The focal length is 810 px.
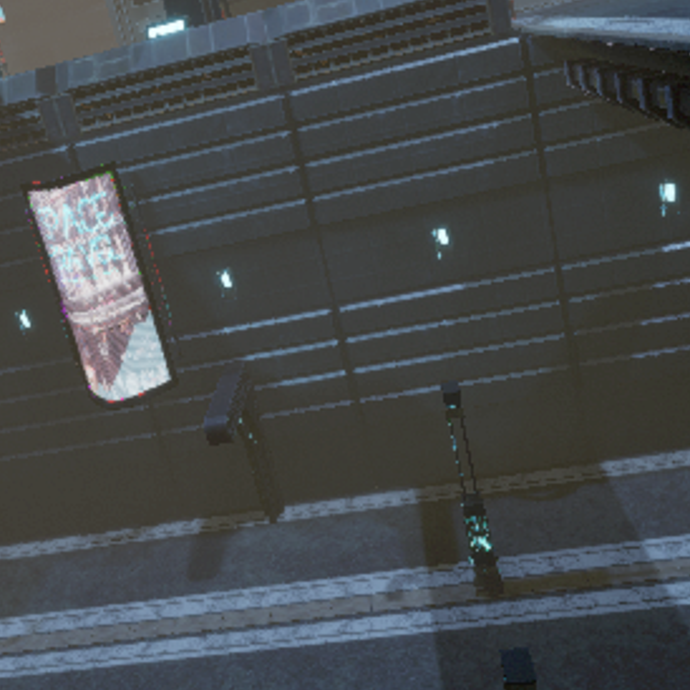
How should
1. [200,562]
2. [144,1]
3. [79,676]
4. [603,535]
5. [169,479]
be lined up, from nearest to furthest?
[79,676] → [603,535] → [200,562] → [169,479] → [144,1]

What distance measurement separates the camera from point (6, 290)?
22320 mm

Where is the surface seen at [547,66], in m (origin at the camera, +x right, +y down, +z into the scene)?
(4.93, -6.97, 20.01)

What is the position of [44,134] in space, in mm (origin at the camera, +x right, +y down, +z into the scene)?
(-8371, -5866, 21028)

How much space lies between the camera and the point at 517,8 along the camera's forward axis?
99.5 feet

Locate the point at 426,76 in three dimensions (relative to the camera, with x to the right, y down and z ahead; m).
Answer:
(1.98, -6.78, 19.89)

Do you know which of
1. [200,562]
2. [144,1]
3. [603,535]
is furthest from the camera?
[144,1]

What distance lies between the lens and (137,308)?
22660mm

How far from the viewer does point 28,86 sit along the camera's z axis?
20.6 metres

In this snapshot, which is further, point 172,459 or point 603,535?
point 172,459

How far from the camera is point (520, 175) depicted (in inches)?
821

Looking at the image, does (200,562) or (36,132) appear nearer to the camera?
(36,132)

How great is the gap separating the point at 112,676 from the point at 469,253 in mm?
13831

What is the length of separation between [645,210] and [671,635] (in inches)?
393

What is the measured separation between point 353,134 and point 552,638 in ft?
40.8

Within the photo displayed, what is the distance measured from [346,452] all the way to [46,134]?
492 inches

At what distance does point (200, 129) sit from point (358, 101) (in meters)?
4.19

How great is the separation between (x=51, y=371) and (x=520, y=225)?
13919 millimetres

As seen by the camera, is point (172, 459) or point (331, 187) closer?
point (331, 187)

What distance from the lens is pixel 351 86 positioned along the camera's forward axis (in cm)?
2000

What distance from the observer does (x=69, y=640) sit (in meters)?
21.0

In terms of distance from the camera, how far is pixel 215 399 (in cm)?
2085

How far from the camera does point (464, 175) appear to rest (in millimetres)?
20857
